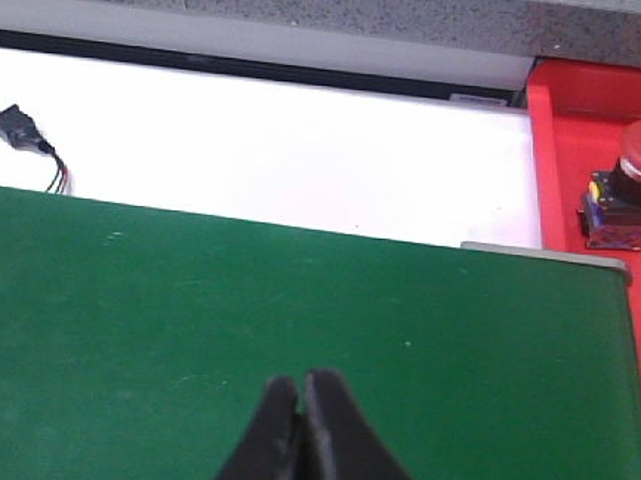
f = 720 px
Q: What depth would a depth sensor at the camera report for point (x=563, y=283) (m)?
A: The depth is 0.325 metres.
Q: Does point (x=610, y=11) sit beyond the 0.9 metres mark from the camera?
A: Nope
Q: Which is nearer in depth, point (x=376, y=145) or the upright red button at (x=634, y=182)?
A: Going with the upright red button at (x=634, y=182).
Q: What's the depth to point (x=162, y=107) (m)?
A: Close to 0.477 metres.
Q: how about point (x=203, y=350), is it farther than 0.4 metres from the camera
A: Nope
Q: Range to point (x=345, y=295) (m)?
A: Estimated at 0.317 metres.
